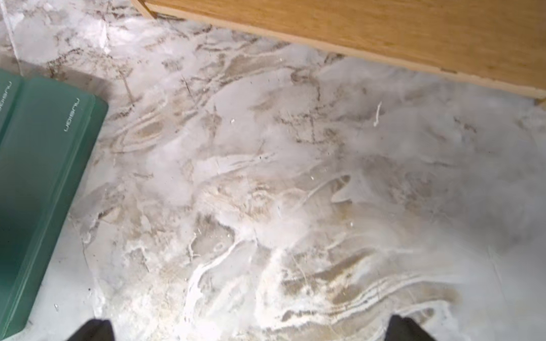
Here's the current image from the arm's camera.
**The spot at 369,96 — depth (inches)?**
about 10.1 inches

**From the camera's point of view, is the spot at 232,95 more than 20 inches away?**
nope

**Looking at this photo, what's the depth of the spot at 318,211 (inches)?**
about 10.0 inches

